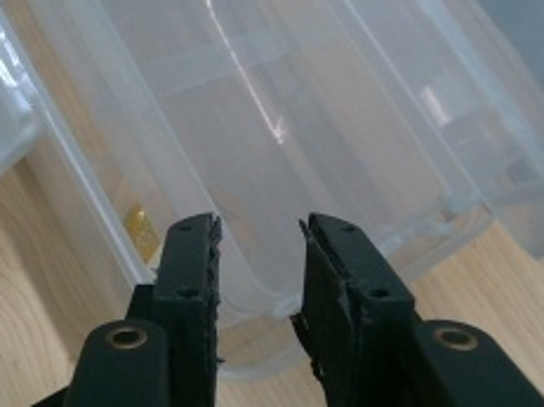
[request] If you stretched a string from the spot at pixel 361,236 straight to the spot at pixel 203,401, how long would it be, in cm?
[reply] Approximately 4.4 centimeters
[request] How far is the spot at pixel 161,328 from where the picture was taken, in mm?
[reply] Approximately 72 millimeters
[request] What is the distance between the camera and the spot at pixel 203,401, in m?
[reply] Approximately 0.079 meters
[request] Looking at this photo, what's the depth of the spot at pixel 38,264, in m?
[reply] Approximately 0.254 meters
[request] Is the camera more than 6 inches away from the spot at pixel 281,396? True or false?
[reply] True
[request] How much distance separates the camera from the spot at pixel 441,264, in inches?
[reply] Approximately 14.4 inches
